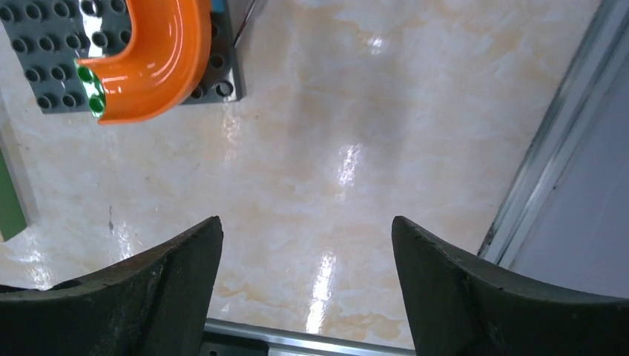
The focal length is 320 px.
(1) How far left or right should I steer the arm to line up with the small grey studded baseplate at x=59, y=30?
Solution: Left by 14.2 centimeters
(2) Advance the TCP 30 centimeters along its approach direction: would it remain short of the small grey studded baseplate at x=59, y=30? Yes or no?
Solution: No
